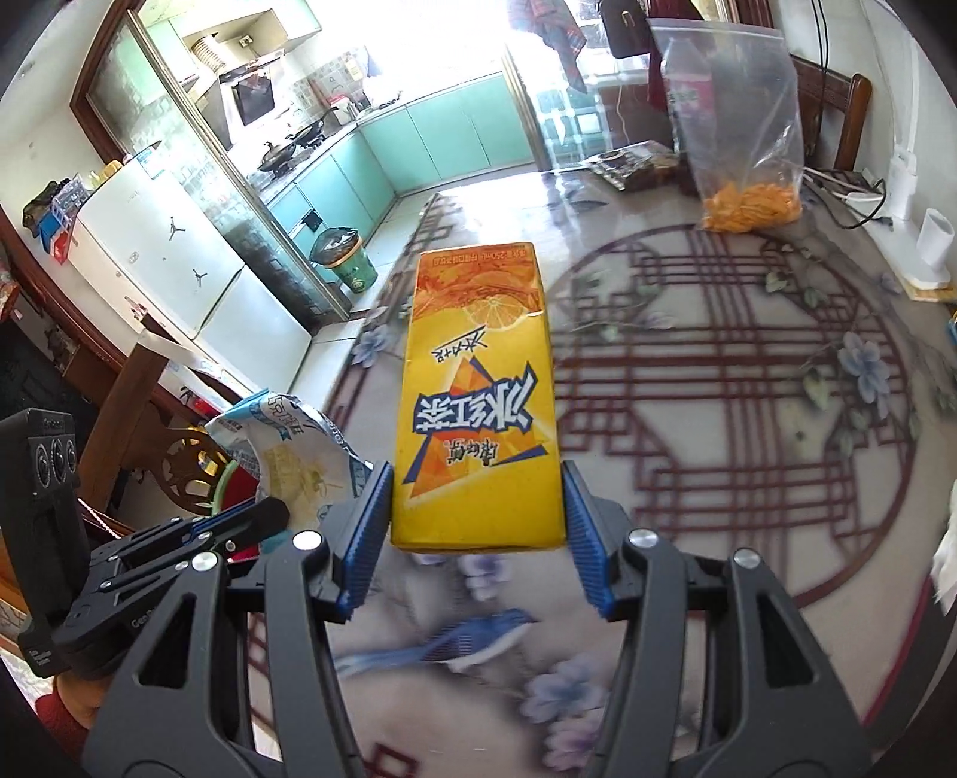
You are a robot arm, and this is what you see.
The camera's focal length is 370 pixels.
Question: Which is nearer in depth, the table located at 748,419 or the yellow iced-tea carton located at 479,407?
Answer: The yellow iced-tea carton sits closer.

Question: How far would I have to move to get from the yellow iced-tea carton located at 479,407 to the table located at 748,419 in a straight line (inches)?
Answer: Looks like 9.8 inches.

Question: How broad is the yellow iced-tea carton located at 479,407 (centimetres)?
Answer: My estimate is 5.4 centimetres.

